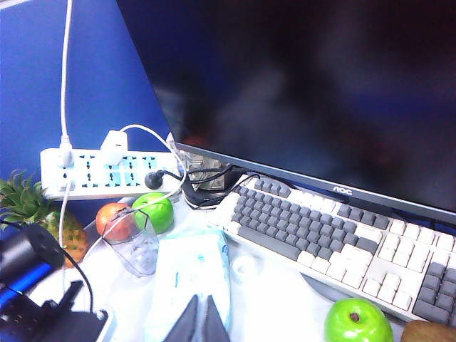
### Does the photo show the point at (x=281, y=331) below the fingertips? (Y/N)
Y.

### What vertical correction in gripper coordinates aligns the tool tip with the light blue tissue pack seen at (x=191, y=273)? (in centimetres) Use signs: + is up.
-32.8

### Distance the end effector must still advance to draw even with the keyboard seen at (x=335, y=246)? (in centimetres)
30.0

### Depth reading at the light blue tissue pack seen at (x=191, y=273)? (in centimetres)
51.5

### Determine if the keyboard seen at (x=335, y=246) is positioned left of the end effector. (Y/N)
N.

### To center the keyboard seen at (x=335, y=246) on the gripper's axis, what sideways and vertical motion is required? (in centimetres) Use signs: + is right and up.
[15.9, -27.3]

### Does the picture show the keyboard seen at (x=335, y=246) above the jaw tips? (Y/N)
Y.

